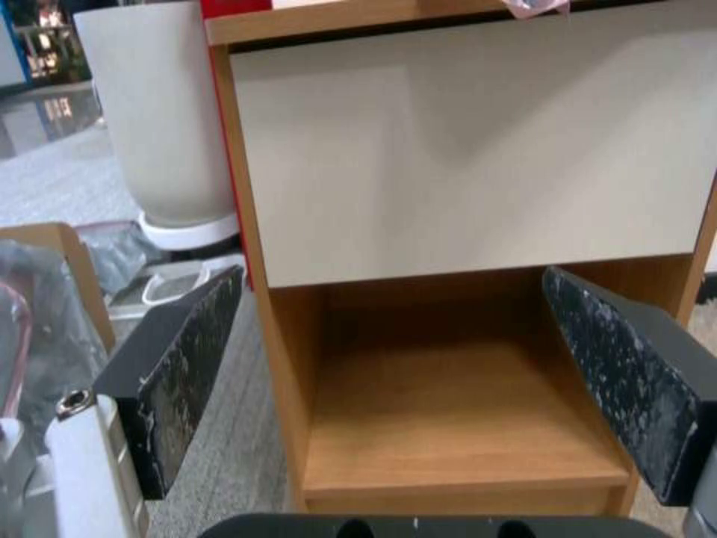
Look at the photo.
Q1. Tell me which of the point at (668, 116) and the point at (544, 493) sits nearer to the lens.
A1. point at (668, 116)

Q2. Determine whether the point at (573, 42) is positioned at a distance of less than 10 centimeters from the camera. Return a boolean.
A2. false

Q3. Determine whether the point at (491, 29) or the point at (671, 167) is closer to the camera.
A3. point at (491, 29)

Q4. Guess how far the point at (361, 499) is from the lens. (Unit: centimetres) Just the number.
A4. 41.7

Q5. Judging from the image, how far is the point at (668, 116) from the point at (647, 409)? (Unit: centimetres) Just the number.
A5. 25.6

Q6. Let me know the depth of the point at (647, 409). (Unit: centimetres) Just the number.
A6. 8.0

